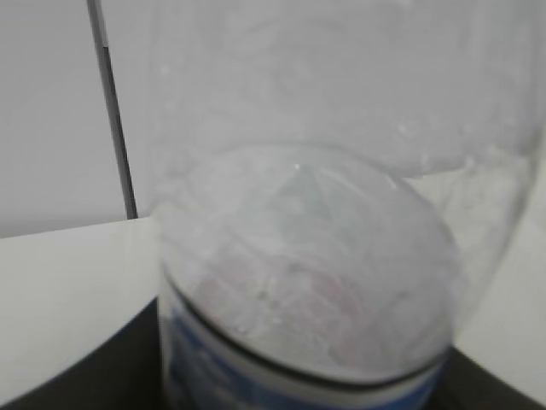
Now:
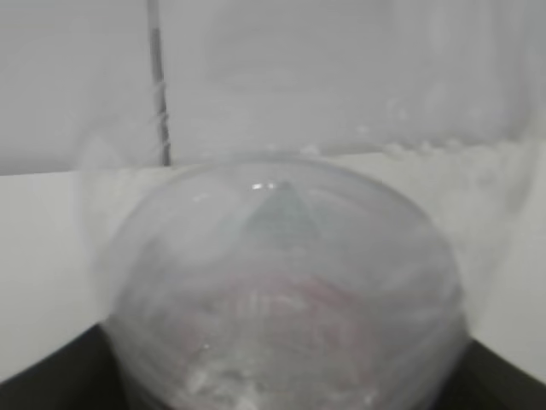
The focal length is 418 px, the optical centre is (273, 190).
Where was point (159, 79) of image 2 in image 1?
[120, 139]
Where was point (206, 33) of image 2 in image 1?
[162, 96]
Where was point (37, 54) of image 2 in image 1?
[1, 127]
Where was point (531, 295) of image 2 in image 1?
[468, 324]
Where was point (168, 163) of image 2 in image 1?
[135, 214]
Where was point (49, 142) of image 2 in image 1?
[18, 204]
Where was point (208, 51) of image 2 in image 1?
[166, 112]
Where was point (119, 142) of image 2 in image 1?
[86, 199]
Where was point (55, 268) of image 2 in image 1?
[31, 336]
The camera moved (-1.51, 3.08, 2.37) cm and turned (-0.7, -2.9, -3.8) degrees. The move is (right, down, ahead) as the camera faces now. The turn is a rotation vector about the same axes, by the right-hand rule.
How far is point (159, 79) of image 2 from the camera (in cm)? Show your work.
In image 1: (120, 139)
Lens distortion: small
Corrected for the turn = (120, 139) rotated by (0.7, 2.9, 3.8) degrees = (147, 126)
Shift in y = 126 − 79 = 47 px
Pixels from centre = 126 − 190 = -64 px
Depth = (focal length × move down − pixels from centre × move ahead) ÷ shift = (418 × 3.08 − (-64) × 2.37) ÷ 47 = (1287.44 − (-151.68)) ÷ 47 = 1439.12 ÷ 47 = 30.6 cm
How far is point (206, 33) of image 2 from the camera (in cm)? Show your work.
In image 1: (162, 96)
Lens distortion: small
Corrected for the turn = (162, 96) rotated by (0.7, 2.9, 3.8) degrees = (191, 85)
Shift in y = 85 − 33 = 52 px
Pixels from centre = 85 − 190 = -105 px
Depth = (focal length × move down − pixels from centre × move ahead) ÷ shift = (418 × 3.08 − (-105) × 2.37) ÷ 52 = (1287.44 − (-248.85)) ÷ 52 = 1536.29 ÷ 52 = 29.5 cm
